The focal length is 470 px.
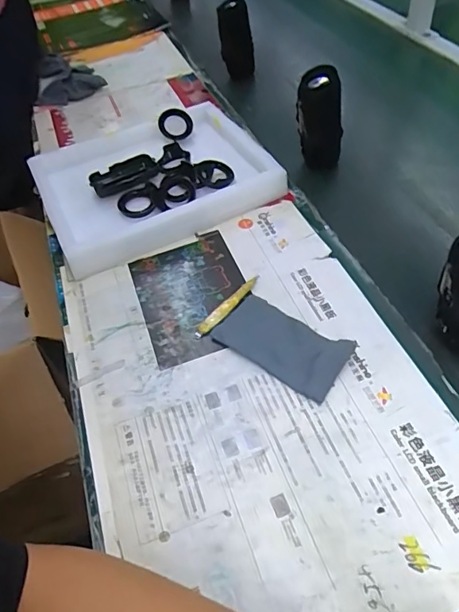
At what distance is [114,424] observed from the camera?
1.694ft

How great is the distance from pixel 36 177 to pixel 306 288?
0.510 metres

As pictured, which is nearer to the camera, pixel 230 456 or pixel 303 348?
pixel 230 456

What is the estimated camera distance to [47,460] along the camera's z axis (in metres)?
0.692

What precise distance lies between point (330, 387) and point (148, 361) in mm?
219

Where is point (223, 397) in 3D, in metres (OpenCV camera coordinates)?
(-0.007, 0.103, 0.530)

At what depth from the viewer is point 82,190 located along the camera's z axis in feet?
2.516

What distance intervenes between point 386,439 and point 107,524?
28.9 centimetres

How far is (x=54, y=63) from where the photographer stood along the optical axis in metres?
1.162

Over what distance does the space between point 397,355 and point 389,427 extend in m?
0.087

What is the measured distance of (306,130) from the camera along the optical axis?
74.2 cm

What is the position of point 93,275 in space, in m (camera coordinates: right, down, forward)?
(-0.197, -0.044, 0.681)

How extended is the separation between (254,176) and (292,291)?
0.229 meters

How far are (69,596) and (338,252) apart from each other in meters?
0.499

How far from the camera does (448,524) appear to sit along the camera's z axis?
423mm

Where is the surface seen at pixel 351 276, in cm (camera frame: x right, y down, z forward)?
(16.0, -3.9, 61.6)

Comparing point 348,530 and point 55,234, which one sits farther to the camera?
point 55,234

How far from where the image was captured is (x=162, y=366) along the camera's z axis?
0.567 meters

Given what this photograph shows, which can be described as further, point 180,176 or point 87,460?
point 180,176

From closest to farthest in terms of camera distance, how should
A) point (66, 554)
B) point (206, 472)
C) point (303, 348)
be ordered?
1. point (66, 554)
2. point (206, 472)
3. point (303, 348)

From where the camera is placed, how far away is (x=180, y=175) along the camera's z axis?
0.750 meters

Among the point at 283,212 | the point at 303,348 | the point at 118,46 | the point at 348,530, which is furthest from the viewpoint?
the point at 118,46

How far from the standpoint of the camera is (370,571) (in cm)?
40.2
